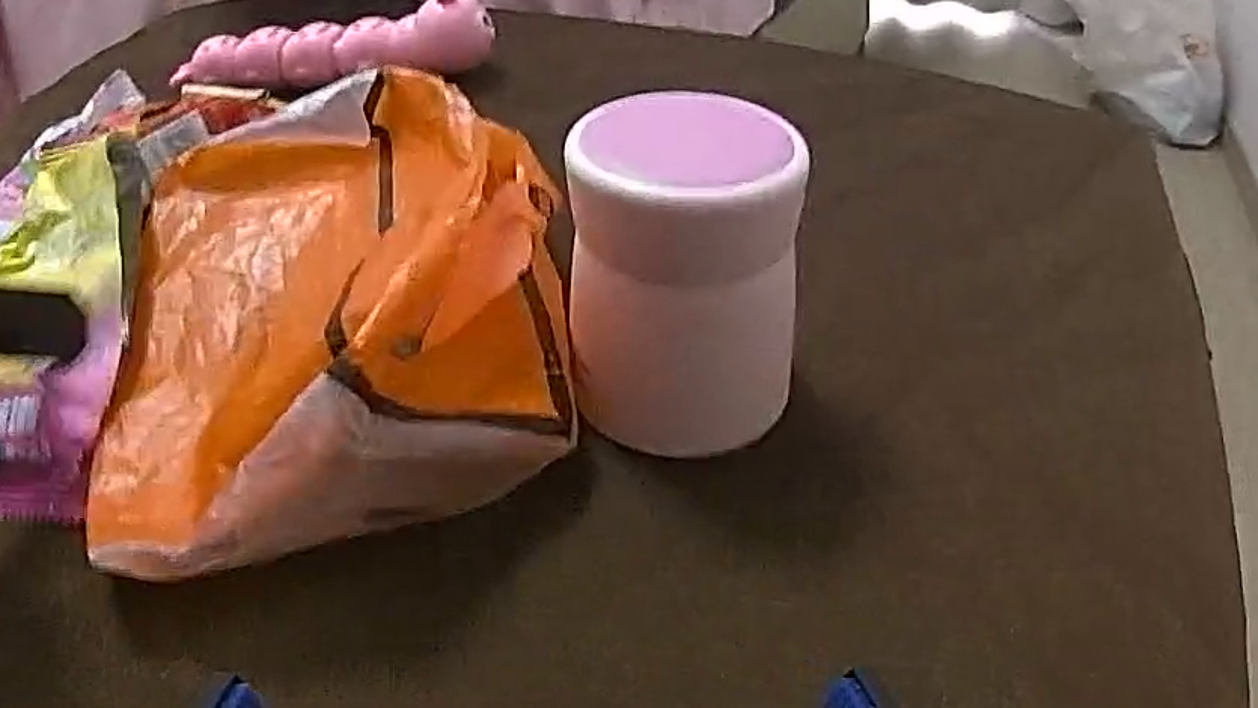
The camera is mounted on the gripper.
[request] If this photo were cut into a left photo and a right photo, which one, right or left, would the white plastic bag located at (1138, 18) mostly fit into?
[A] left [B] right
[reply] [B]
[request] If the hand sits mid-frame, which side of it, left or right, has less room to spare because of the white plastic bag located at (1138, 18)?
[A] right [B] left
[reply] [A]
